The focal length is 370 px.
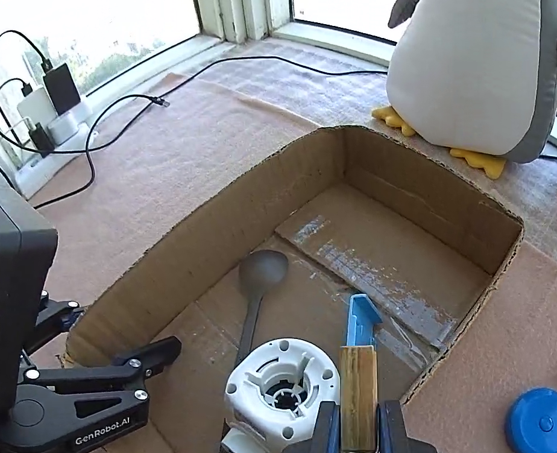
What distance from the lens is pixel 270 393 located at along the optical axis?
0.17 meters

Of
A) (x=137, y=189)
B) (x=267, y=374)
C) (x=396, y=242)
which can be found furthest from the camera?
(x=137, y=189)

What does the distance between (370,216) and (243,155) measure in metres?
0.15

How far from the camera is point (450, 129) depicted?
12.80 inches

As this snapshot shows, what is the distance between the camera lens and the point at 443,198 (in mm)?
247

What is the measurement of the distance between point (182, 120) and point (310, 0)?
0.31m

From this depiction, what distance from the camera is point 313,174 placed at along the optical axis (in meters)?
0.30

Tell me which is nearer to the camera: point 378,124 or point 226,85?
point 378,124

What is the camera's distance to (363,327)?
0.21 metres

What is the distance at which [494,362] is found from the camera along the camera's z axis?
0.667 feet

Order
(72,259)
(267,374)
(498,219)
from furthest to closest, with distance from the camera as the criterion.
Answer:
(72,259) > (498,219) > (267,374)

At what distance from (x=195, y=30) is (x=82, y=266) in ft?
1.57

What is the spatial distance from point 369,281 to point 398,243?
0.136 ft

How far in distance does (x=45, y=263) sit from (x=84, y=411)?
0.08m

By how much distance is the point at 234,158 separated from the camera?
1.241 feet

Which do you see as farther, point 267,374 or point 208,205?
point 208,205

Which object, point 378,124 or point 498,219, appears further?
point 378,124

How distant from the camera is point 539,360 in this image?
0.20m

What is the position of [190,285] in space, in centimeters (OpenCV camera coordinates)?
(-6.4, 3.9, 26.2)

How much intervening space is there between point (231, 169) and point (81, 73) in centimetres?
37.1

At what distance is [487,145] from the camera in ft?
1.02

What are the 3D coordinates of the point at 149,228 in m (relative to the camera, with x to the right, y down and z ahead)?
(-0.121, -0.003, 0.334)

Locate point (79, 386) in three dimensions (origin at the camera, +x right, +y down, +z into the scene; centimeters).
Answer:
(-10.9, 7.4, 16.4)
